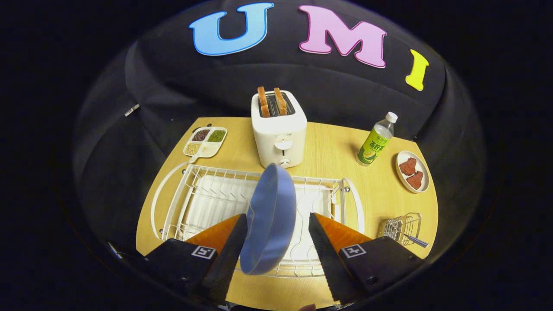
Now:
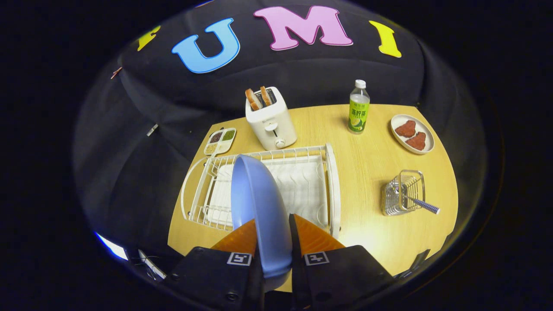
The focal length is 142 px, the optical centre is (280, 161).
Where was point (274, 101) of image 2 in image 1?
[290, 110]
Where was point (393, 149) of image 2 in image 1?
[394, 185]
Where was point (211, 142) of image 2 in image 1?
[193, 140]
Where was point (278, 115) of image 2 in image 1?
[296, 133]
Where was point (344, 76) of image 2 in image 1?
[360, 98]
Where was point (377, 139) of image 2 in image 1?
[382, 174]
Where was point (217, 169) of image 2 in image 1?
[198, 179]
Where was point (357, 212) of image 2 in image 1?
hidden
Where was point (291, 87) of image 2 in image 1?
[303, 95]
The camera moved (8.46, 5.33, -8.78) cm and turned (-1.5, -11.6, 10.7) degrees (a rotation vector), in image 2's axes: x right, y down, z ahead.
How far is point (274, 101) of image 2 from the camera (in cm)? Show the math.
In image 1: (290, 110)
Lens distortion: too large to triangulate
Depth ≈ 41.0 cm
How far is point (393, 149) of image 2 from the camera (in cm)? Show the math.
In image 1: (394, 185)
Lens distortion: too large to triangulate
Depth ≈ 36.4 cm
